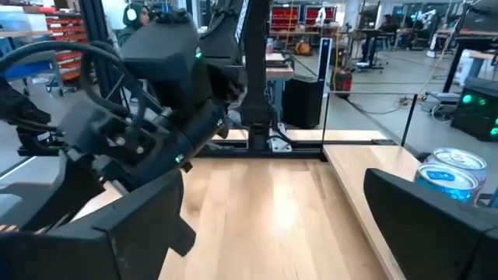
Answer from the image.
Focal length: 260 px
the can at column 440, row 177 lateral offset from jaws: right: 19.2 centimeters
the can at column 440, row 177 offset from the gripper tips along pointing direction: 14.0 centimeters
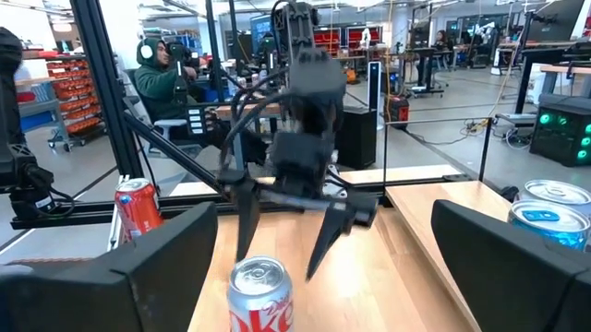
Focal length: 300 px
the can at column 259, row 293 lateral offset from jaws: left: 4.2 centimeters
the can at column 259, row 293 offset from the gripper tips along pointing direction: 11.3 centimeters
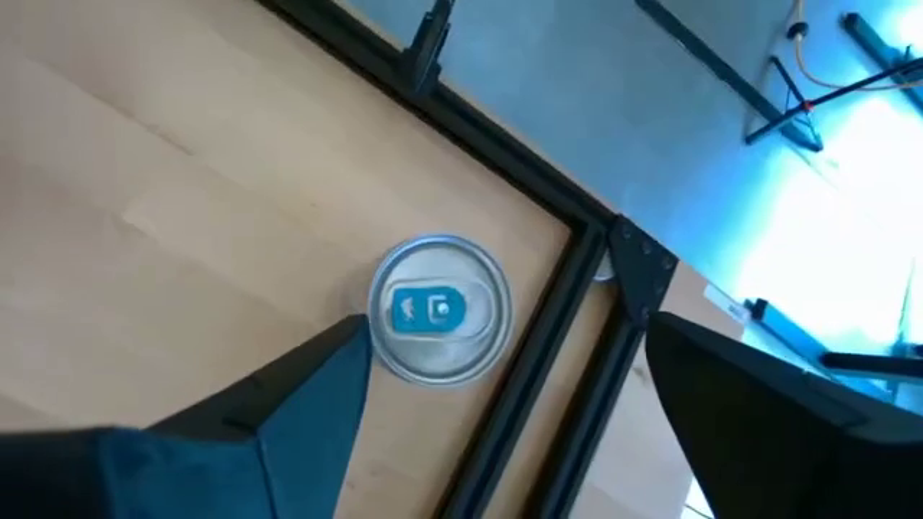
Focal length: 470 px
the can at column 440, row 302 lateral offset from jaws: left: 1.7 centimeters
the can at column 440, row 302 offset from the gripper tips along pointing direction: 4.9 centimeters
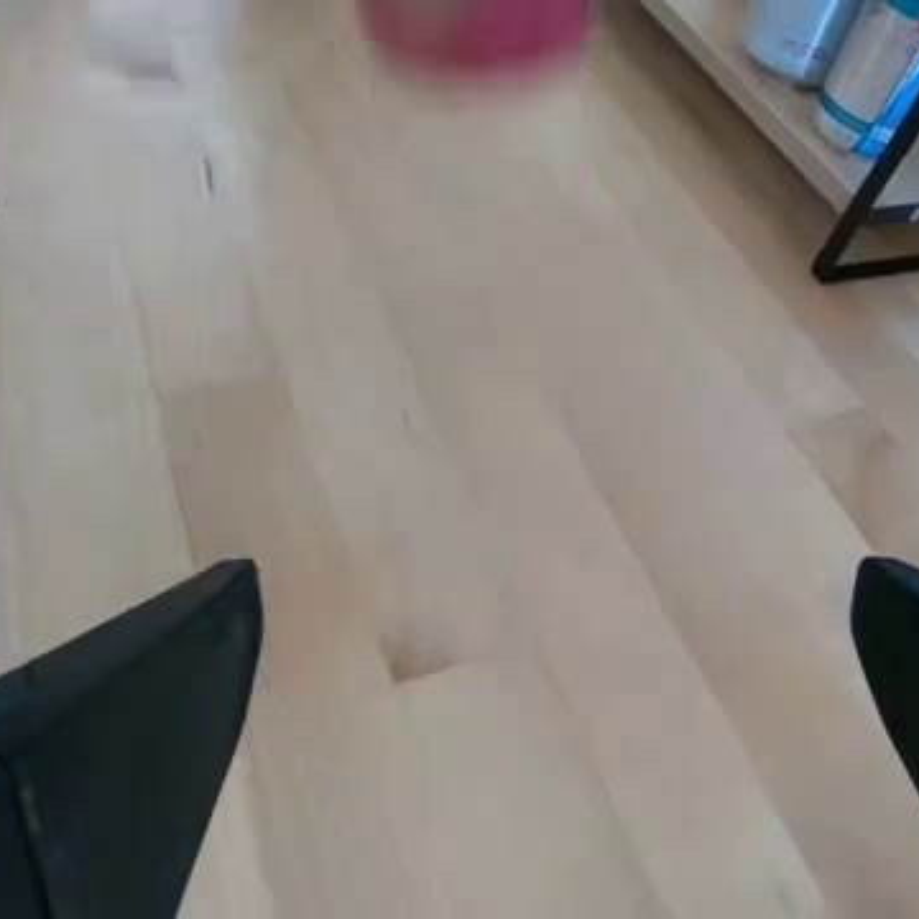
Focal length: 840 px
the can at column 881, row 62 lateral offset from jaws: right: 16.2 centimeters
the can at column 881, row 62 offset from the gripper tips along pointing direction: 31.6 centimeters
